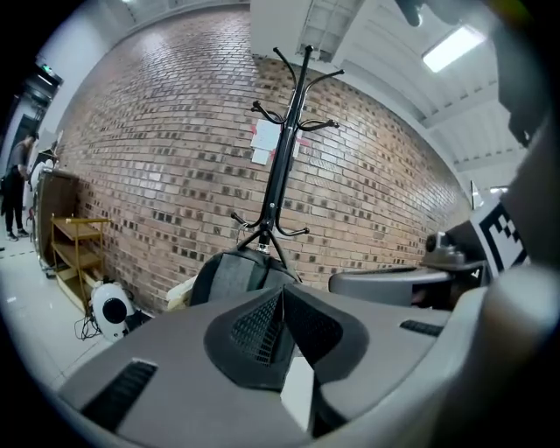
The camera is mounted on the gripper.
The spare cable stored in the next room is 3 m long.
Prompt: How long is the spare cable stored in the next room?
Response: 3 m

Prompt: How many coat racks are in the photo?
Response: One

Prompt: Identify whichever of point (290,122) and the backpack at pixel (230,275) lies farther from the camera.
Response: Point (290,122)

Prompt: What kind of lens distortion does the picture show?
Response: Curved, fisheye-style distortion

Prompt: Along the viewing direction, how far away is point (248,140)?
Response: 717 millimetres

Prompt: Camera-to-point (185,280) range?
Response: 690 millimetres

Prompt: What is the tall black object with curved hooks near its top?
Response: It is a coat rack.

